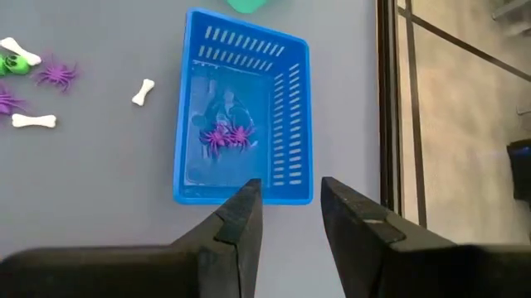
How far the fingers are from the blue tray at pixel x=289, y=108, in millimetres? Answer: 164mm
